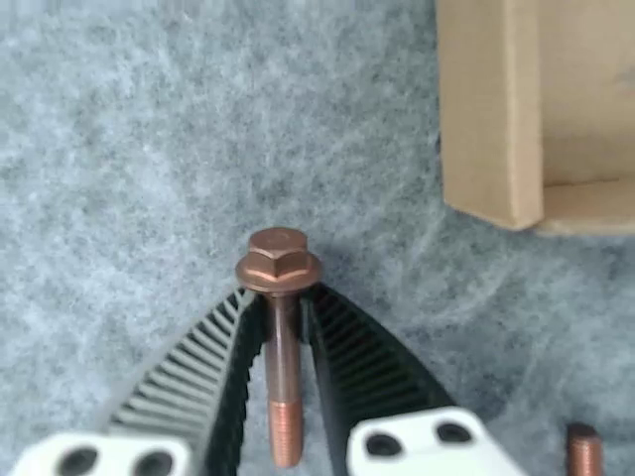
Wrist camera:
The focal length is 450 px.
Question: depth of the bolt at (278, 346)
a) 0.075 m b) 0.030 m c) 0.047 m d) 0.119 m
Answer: d

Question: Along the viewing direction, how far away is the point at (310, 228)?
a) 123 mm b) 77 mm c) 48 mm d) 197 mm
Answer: a

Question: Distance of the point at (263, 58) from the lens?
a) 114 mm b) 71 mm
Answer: a

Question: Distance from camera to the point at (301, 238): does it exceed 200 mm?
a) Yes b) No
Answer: b

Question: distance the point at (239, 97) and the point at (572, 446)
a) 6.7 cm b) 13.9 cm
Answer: b

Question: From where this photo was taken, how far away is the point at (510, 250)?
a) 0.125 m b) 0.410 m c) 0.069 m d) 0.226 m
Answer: a

